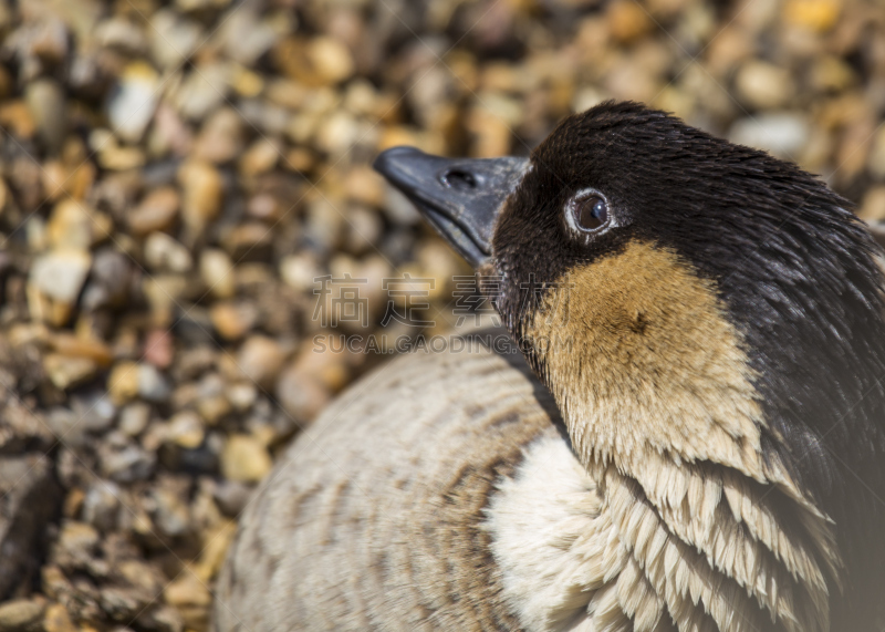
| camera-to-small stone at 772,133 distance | 14.6 in. |
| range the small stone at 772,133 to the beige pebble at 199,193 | 7.8 in. |
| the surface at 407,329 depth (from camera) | 13.5 in. |
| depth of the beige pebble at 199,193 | 12.8 in. |
